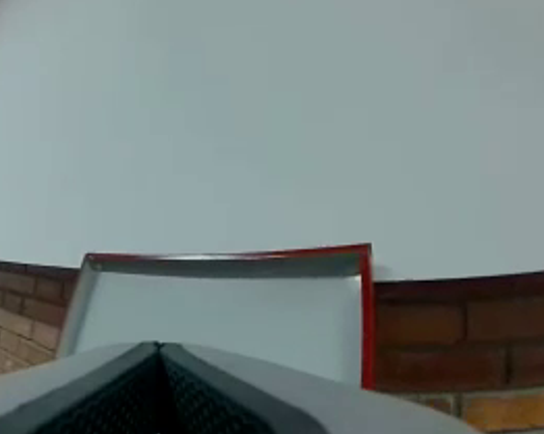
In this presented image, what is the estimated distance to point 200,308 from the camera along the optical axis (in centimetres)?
34.3

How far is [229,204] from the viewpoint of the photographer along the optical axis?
0.366 m

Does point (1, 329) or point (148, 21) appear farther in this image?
point (1, 329)

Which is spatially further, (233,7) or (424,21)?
(233,7)

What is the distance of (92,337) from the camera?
0.365 m

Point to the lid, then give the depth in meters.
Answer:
(219, 314), 0.336 meters

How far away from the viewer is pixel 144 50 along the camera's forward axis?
46.3 centimetres

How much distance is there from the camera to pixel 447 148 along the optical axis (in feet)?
1.006

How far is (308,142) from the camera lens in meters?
0.350

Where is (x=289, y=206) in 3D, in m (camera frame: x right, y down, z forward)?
(0.019, -0.011, 0.345)

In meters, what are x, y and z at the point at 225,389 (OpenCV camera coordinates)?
(-0.011, 0.049, 0.084)

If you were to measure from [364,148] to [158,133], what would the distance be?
274 mm

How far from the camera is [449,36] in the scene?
319 millimetres

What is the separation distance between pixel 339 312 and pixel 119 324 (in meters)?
0.264

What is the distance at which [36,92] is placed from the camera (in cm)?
56.7

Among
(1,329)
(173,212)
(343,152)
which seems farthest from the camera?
(1,329)

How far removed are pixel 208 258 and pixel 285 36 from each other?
0.984ft

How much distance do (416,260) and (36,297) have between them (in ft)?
2.532
